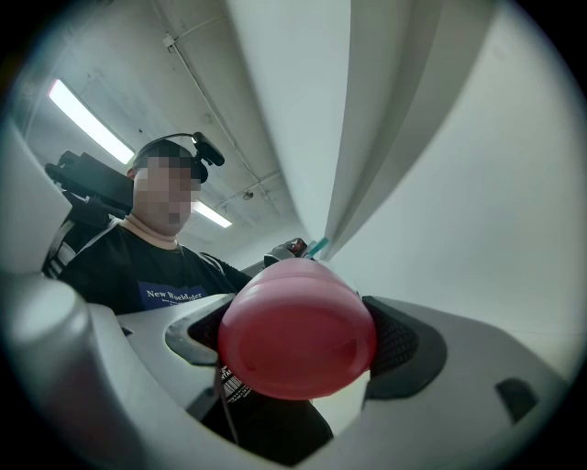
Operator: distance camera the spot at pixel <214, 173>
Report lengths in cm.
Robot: 206.9
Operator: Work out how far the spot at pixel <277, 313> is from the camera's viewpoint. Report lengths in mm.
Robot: 73
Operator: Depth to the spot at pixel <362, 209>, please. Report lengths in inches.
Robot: 28.7
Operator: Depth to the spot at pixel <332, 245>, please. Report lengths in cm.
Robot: 191.9
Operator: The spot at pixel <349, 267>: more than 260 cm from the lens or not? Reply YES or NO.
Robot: NO.
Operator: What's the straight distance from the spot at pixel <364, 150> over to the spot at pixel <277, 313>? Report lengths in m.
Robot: 0.536
